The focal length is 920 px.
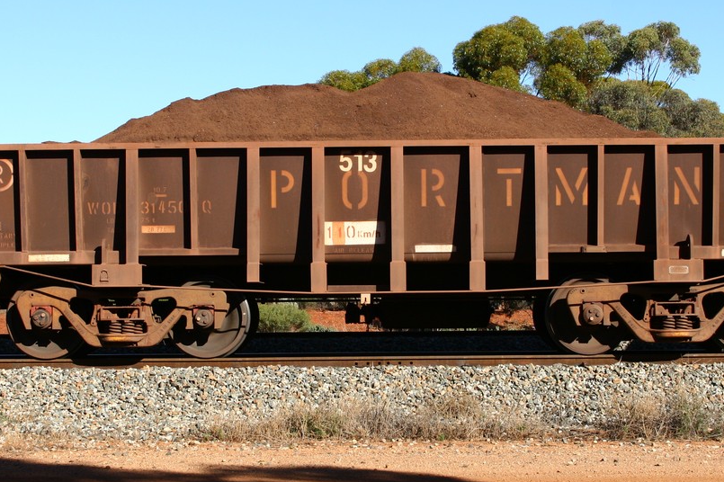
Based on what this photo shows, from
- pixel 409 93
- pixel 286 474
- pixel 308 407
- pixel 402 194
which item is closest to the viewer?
pixel 286 474

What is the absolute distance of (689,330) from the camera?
1168 cm

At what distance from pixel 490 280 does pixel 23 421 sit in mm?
6236

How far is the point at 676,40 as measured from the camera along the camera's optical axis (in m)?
63.9

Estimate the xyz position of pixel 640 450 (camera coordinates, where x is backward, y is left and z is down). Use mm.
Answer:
(-8301, -2527, 1903)

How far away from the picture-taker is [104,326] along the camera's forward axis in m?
11.9

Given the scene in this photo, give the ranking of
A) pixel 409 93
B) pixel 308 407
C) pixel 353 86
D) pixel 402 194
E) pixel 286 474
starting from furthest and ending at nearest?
pixel 353 86 > pixel 409 93 > pixel 402 194 > pixel 308 407 > pixel 286 474

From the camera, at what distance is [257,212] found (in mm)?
11866

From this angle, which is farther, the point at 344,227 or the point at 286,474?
the point at 344,227

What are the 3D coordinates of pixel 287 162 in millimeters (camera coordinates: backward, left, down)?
(-11960, 971, -1026)

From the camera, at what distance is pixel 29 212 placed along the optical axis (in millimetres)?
12056

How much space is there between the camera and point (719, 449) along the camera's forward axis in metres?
8.39

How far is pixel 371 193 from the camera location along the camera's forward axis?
11.9m

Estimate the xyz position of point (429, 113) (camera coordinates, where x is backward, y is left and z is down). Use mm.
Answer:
(-28071, -2066, -3899)

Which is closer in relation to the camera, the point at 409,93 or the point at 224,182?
the point at 224,182

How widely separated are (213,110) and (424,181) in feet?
55.1

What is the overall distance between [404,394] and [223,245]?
3.41m

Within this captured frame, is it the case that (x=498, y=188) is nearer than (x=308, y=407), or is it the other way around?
(x=308, y=407)

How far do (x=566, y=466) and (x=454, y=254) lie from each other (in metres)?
4.60

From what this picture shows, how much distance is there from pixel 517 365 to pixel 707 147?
387cm

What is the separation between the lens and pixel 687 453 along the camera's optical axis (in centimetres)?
819

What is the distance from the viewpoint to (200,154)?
1202 cm

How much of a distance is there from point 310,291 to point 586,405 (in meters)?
3.90
